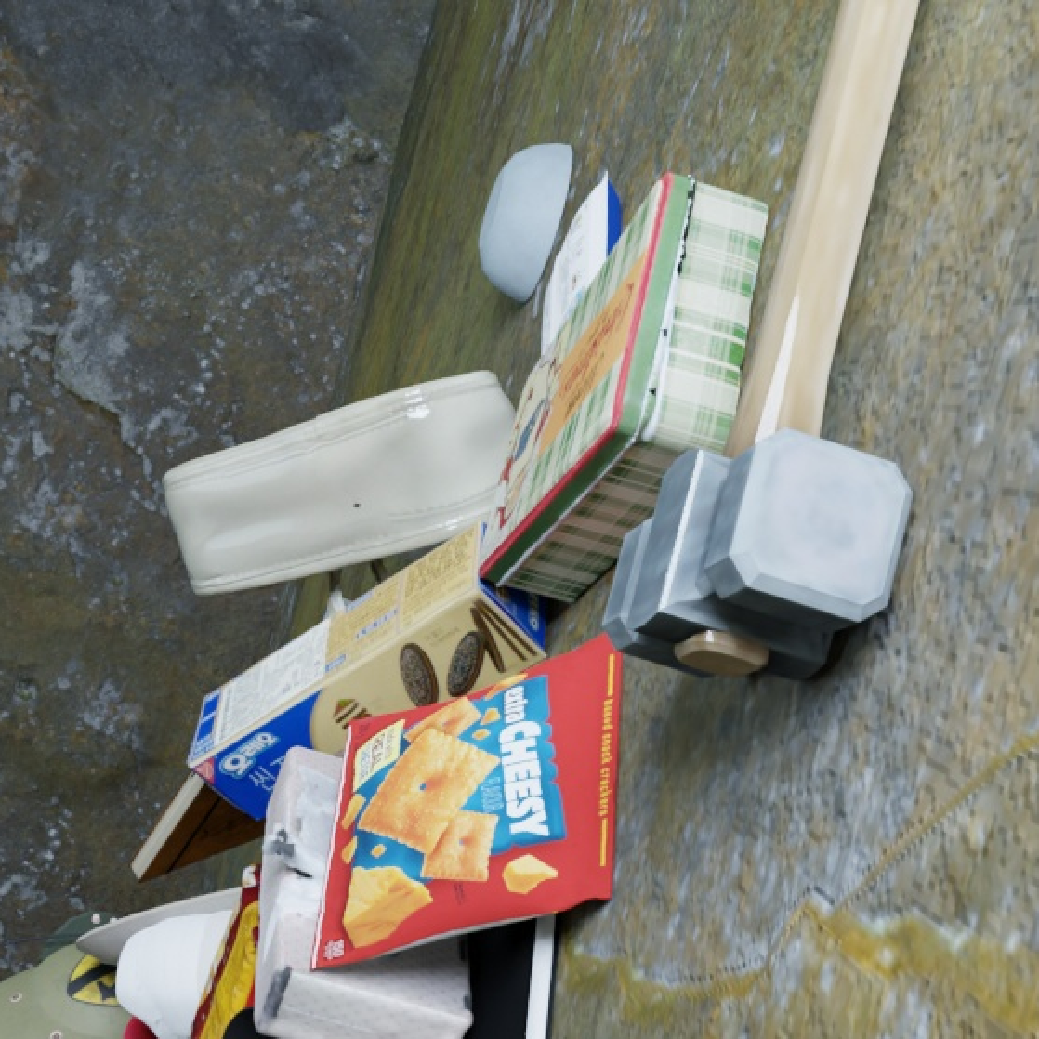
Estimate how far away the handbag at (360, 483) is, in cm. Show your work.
Edges: (174, 534), (512, 429)
Physical size: about 20.9 cm
Size in the image = sqrt((512 - 174)^2 + (534 - 429)^2) = 354 px
Focal length: about 1710 px
Depth = focal length * physical size / size in the image = 1710 * 20.9 / 354 = 101.0 cm
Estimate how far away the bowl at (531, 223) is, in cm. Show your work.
Edges: (556, 142), (505, 295)
Physical size: about 10.8 cm
Size in the image = sqrt((556 - 505)^2 + (295 - 142)^2) = 161 px
Depth = focal length * physical size / size in the image = 1710 * 10.8 / 161 = 114.7 cm
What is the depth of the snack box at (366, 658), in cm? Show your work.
Edges: (205, 785), (536, 597)
Physical size: about 19.7 cm
Size in the image = sqrt((536 - 205)^2 + (785 - 597)^2) = 381 px
Depth = focal length * physical size / size in the image = 1710 * 19.7 / 381 = 88.4 cm
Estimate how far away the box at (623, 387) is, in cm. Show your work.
Edges: (694, 178), (564, 604)
Physical size: about 19.0 cm
Size in the image = sqrt((694 - 564)^2 + (604 - 178)^2) = 445 px
Depth = focal length * physical size / size in the image = 1710 * 19.0 / 445 = 73.0 cm
